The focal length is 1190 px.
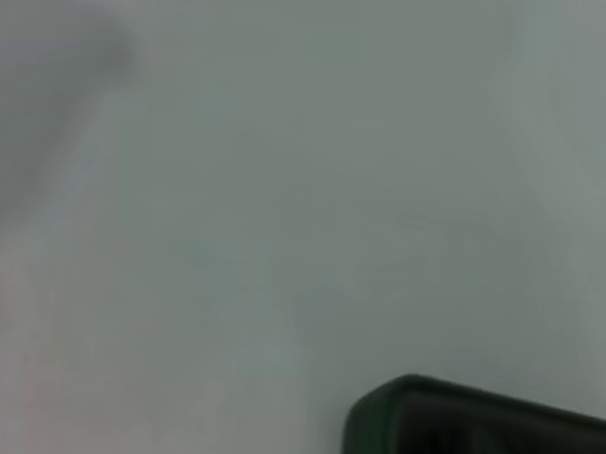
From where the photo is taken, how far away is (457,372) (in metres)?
0.217

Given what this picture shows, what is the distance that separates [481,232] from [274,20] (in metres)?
0.058

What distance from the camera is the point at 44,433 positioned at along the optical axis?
175 millimetres

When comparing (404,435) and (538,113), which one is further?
(538,113)

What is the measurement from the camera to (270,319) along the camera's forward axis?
0.201m

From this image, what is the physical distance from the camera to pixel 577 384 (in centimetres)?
23.1

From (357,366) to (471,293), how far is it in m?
0.032

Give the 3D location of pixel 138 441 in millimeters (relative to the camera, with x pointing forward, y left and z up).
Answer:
(183, 25, -32)

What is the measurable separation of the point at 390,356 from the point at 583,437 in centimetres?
3.7

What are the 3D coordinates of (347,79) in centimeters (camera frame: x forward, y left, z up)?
(22.9, -0.9, 2.8)

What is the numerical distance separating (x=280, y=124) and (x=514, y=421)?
67 mm

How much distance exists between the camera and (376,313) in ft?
0.698

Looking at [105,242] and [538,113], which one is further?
[538,113]

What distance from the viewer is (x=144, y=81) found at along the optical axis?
0.672 ft

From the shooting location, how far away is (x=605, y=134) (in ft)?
0.859

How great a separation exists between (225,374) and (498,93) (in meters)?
0.093

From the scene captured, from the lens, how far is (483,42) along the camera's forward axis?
0.827ft

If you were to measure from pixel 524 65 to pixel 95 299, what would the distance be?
0.116 metres

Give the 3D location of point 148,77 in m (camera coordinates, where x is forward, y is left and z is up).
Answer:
(0.206, 0.026, 0.026)

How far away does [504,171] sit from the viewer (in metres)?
0.242
